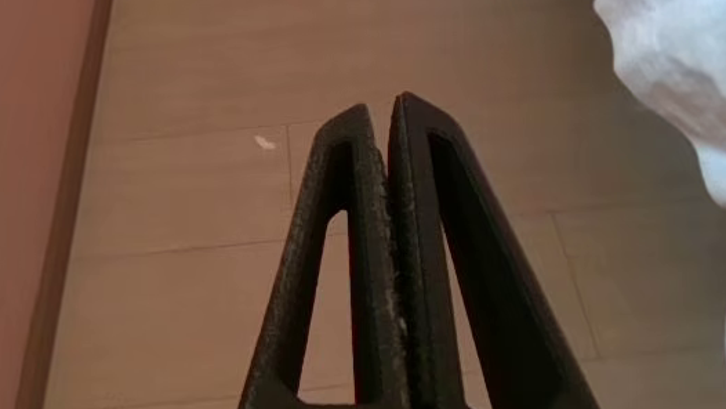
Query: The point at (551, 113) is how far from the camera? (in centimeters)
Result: Depth: 115.1 centimeters.
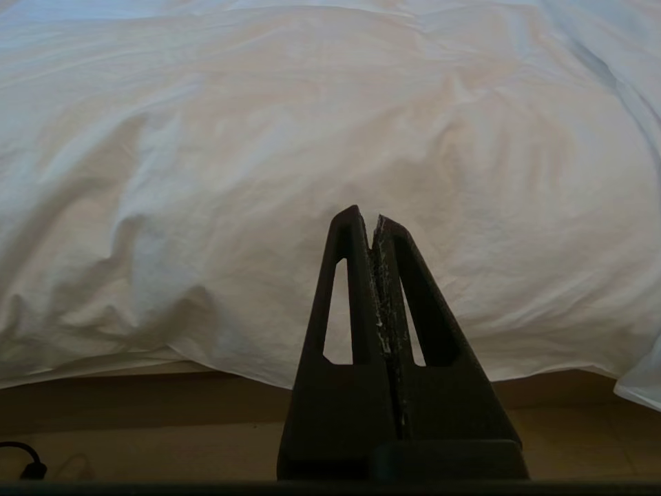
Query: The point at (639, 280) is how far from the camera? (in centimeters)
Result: Depth: 38.2 centimeters.
